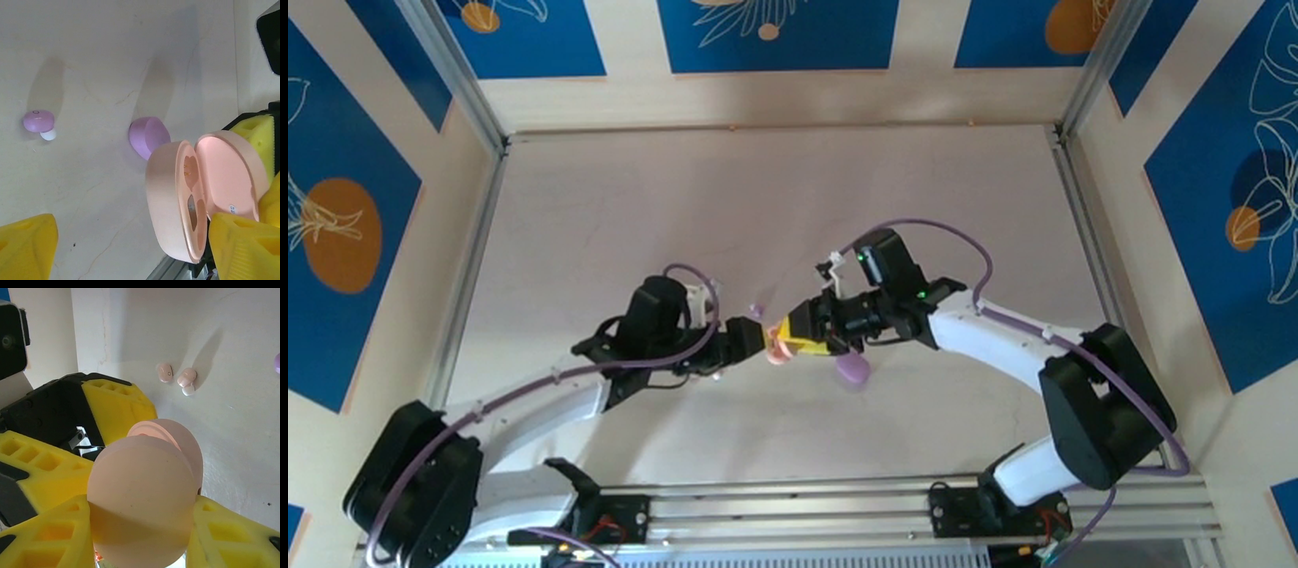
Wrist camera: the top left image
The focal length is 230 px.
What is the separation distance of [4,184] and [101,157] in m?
0.089

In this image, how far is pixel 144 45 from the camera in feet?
0.889

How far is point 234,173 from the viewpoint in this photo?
9.8 cm

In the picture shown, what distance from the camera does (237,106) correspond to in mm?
617

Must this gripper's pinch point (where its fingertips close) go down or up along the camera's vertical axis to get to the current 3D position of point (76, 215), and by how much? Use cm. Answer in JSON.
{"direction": "down", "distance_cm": 3.0}

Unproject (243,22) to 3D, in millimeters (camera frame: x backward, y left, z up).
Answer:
(-620, -276, 312)

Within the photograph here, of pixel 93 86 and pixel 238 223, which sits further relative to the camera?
pixel 93 86

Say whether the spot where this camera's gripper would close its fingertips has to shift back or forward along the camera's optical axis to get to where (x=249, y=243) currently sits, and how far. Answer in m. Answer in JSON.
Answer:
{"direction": "back", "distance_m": 0.026}

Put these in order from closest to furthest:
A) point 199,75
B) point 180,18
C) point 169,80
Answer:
point 169,80 → point 180,18 → point 199,75

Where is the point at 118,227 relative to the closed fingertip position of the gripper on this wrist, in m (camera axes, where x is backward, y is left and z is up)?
(-0.146, 0.020, -0.057)

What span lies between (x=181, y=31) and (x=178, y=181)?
0.317m

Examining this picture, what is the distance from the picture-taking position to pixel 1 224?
14.5cm

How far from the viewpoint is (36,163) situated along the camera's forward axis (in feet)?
0.539

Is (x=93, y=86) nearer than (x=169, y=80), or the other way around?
(x=93, y=86)

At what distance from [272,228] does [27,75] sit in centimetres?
16.5

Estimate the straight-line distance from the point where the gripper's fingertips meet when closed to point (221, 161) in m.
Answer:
0.047

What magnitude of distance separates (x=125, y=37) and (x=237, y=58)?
47.2cm

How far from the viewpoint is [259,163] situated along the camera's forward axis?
95 millimetres

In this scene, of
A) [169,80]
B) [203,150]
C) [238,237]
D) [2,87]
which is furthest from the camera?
[169,80]

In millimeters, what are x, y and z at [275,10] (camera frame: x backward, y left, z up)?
(-131, -76, 73)

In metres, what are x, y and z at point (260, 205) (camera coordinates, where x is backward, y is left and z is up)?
(-0.093, -0.048, -0.026)

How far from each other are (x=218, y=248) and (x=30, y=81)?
15.4 centimetres

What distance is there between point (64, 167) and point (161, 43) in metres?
0.211

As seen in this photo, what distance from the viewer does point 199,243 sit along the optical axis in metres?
0.110

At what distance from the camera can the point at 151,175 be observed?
97 millimetres

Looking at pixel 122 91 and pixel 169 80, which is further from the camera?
pixel 169 80

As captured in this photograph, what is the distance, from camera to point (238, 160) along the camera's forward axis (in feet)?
0.309
